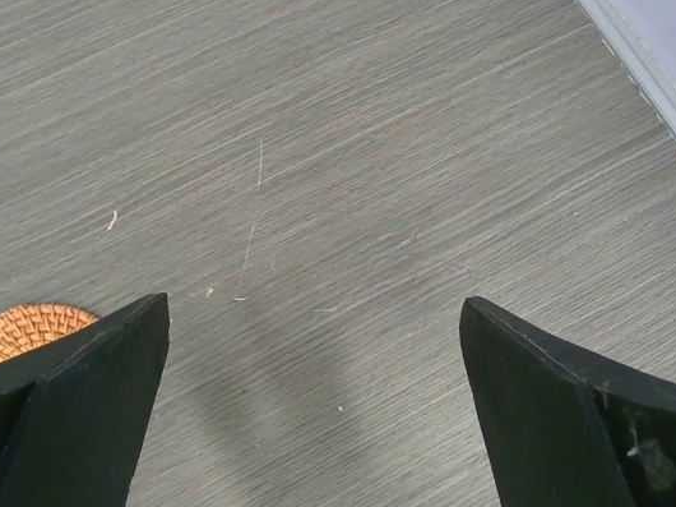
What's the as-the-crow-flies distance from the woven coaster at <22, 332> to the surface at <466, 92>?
Roughly 293mm.
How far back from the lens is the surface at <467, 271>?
Roughly 287mm.
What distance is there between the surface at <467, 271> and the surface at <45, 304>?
Roughly 237mm.
